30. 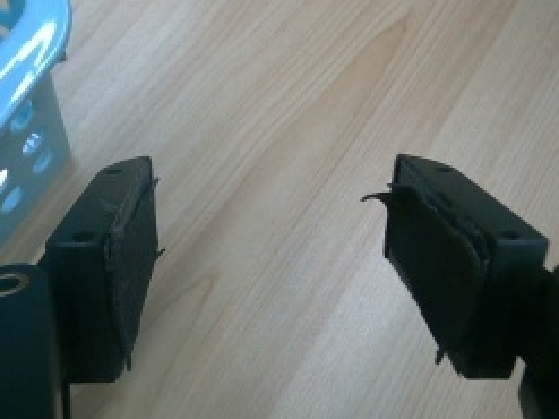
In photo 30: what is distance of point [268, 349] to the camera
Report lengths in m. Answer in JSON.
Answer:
{"answer_m": 0.168}
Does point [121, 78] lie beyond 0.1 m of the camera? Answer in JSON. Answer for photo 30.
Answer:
{"answer": true}
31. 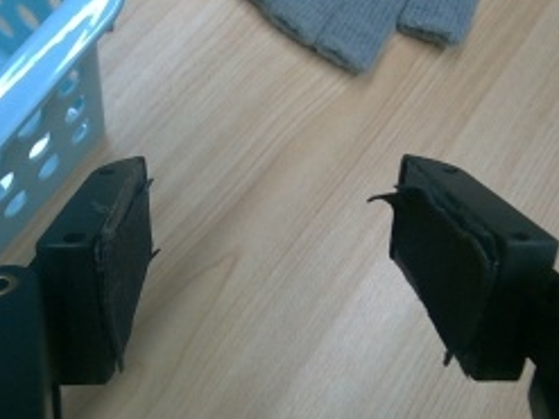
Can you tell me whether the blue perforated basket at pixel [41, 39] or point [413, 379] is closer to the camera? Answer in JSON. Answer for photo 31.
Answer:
{"answer": "blue perforated basket at pixel [41, 39]"}
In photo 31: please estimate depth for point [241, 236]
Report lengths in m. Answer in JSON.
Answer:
{"answer_m": 0.178}
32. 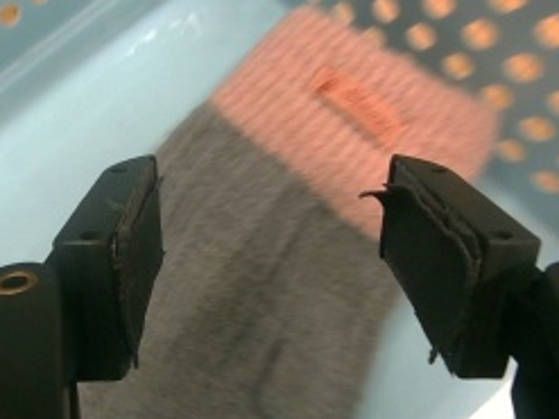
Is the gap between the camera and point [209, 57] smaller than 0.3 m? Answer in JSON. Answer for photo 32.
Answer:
{"answer": true}
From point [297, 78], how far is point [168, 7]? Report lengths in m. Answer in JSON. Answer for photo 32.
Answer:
{"answer_m": 0.089}
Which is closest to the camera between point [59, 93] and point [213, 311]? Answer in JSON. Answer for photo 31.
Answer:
{"answer": "point [59, 93]"}
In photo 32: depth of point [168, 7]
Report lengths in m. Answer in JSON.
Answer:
{"answer_m": 0.207}
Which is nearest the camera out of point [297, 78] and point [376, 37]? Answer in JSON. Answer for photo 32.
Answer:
{"answer": "point [297, 78]"}
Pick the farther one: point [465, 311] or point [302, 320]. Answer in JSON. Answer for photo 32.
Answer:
{"answer": "point [302, 320]"}
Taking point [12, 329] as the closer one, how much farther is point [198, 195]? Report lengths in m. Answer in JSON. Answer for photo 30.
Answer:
{"answer_m": 0.117}
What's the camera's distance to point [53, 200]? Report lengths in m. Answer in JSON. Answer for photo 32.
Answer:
{"answer_m": 0.182}
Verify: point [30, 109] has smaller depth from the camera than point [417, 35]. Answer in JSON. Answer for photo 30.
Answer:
{"answer": true}
